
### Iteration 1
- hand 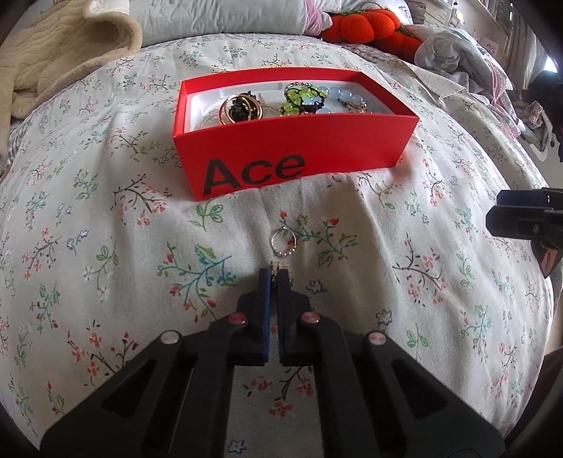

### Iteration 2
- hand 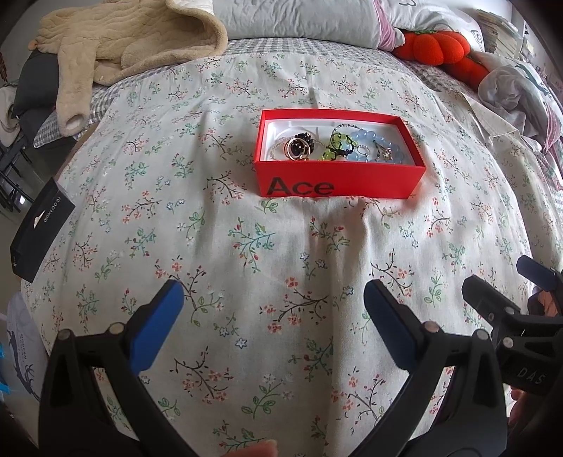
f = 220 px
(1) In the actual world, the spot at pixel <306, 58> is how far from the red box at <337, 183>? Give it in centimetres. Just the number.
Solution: 36.8
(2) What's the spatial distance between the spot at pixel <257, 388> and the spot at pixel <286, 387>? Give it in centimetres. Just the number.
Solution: 2.4
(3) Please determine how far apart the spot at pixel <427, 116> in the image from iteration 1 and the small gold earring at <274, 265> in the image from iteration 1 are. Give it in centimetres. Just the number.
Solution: 36.0
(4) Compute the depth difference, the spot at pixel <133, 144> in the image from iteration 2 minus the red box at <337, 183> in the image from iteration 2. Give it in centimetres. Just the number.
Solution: 9.1
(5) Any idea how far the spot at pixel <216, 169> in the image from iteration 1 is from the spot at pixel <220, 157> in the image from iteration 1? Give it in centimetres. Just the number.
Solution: 0.9
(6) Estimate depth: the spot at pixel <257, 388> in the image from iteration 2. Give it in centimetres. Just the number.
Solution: 13.9
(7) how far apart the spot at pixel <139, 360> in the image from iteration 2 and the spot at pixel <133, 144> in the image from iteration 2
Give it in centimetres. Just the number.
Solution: 36.5
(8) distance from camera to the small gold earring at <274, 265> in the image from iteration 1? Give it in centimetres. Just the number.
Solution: 12.6
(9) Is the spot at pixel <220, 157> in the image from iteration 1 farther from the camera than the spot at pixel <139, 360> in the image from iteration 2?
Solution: Yep.
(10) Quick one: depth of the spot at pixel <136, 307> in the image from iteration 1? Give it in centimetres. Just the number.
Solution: 10.0
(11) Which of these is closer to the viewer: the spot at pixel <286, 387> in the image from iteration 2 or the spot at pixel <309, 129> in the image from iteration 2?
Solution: spot at pixel <286, 387> in the image from iteration 2
